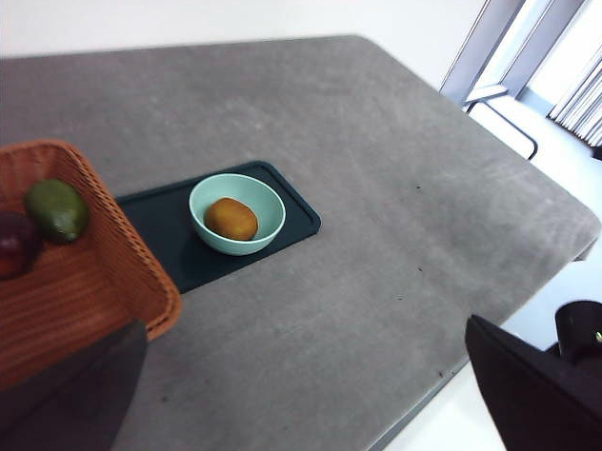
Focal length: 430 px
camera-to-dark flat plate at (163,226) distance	56.1 cm
